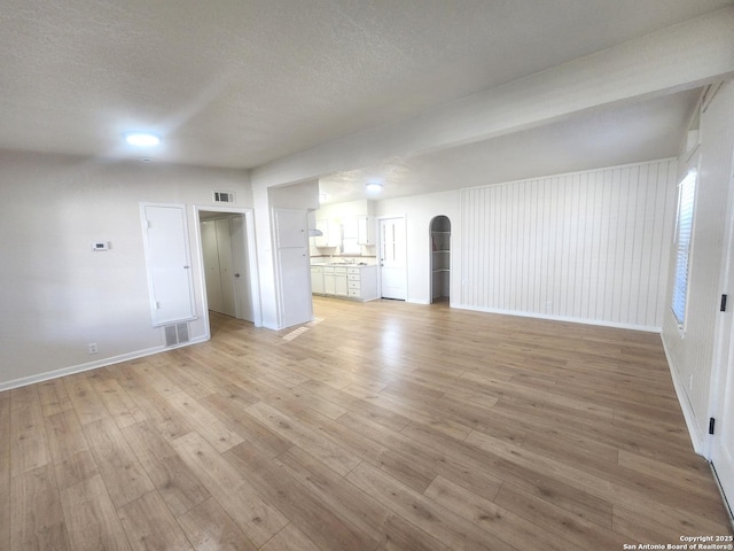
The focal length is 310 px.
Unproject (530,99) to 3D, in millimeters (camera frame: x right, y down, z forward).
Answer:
(1195, -1287, 2230)

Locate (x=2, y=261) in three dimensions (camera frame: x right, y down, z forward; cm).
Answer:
(-394, -16, 330)

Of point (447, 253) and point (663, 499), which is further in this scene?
point (447, 253)

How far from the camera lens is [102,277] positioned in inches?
154

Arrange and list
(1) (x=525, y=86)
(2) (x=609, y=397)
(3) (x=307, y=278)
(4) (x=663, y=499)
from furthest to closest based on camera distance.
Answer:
(3) (x=307, y=278) > (2) (x=609, y=397) > (1) (x=525, y=86) > (4) (x=663, y=499)

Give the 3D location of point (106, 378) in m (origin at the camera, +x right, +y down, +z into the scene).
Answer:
(-3.06, 1.20, 3.58)

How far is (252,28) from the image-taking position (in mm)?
1672

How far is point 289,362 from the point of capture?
12.6 feet

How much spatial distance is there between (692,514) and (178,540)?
265 cm

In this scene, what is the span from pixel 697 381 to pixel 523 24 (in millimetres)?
2710

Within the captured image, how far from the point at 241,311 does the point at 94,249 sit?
264 cm

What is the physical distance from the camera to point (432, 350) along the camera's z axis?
13.3 ft

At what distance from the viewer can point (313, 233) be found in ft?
19.7

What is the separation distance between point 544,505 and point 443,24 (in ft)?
8.87

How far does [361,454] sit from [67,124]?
3787 millimetres

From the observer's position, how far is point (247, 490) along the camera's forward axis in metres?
1.85

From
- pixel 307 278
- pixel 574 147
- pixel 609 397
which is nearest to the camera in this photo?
pixel 609 397

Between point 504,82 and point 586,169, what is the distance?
11.6ft

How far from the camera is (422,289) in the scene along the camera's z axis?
23.6ft

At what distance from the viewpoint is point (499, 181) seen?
5.65 metres

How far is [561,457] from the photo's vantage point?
80.4 inches

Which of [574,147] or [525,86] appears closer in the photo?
[525,86]

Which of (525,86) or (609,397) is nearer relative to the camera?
(525,86)
